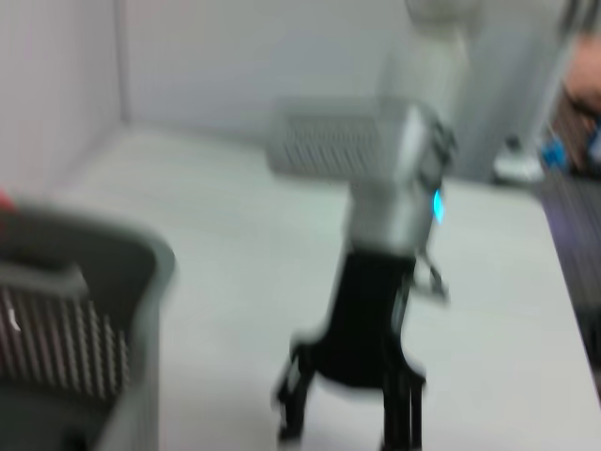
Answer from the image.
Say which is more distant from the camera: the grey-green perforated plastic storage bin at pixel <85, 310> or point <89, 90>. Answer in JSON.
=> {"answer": "point <89, 90>"}
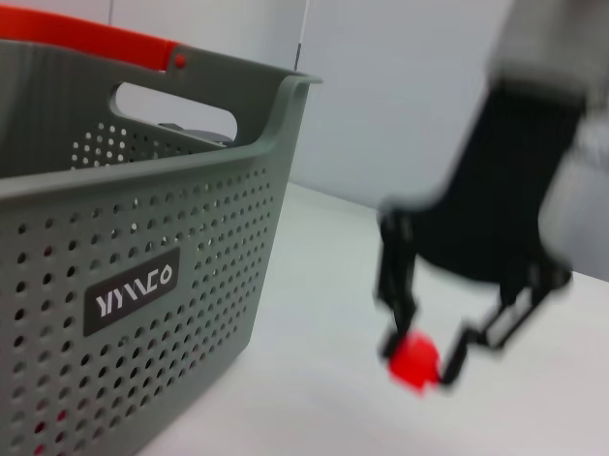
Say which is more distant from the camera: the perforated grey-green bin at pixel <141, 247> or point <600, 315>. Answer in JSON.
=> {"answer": "point <600, 315>"}
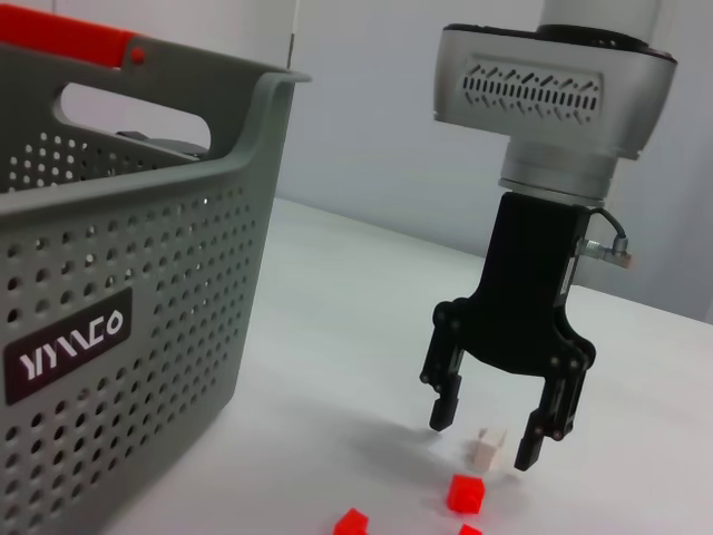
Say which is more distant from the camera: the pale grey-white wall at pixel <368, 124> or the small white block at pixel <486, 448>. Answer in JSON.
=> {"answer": "pale grey-white wall"}
